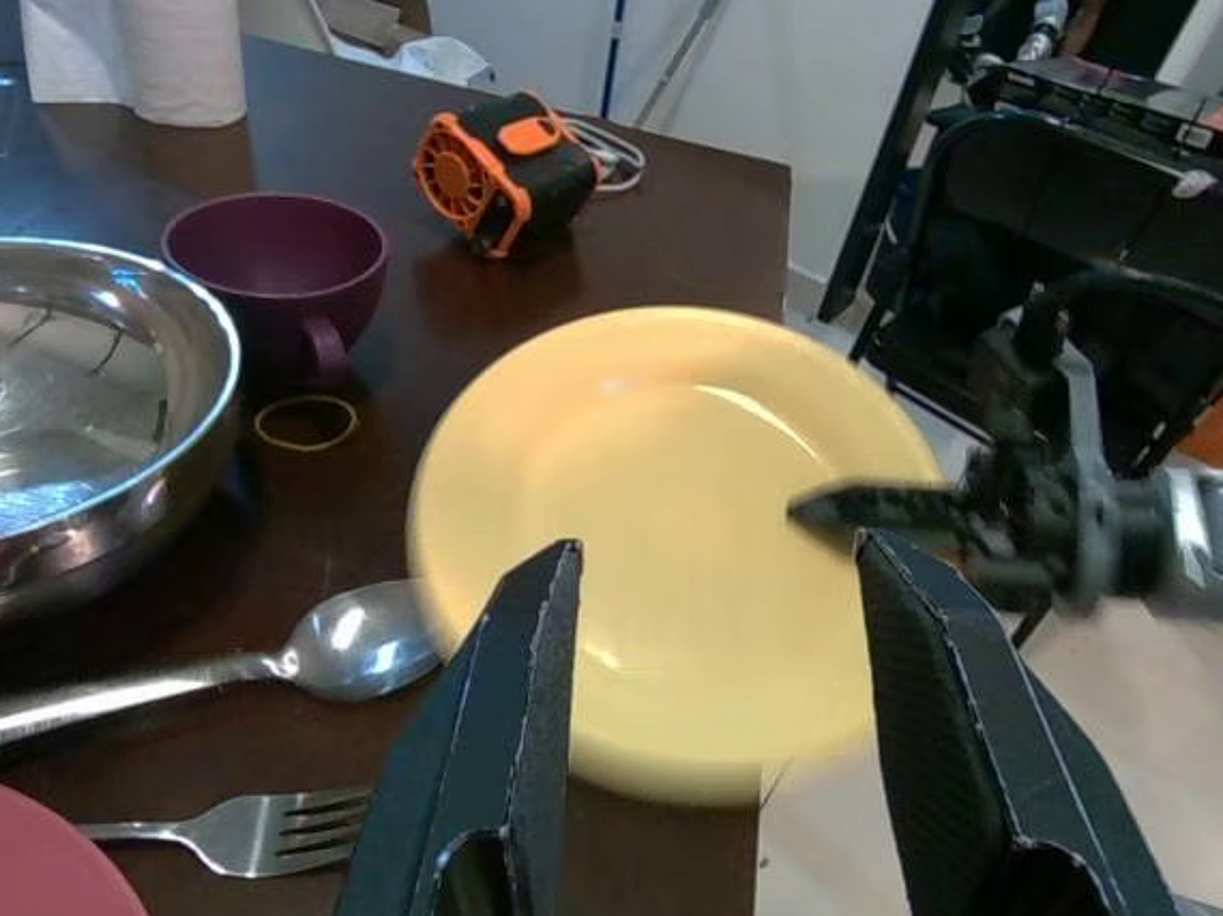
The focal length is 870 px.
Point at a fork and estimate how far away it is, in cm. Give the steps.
Location: (258, 833)
Edge pixels: (223, 803), (229, 875)
Apparent span = √((229 − 223)² + (875 − 803)²) = 72 px
Physical span ≈ 2.2 cm
Distance from the camera = focal length × physical span / apparent span = 870 × 2.2 / 72 = 26.6 cm
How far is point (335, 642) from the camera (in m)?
0.30
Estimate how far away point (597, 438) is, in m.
0.35
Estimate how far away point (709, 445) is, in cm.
35.7
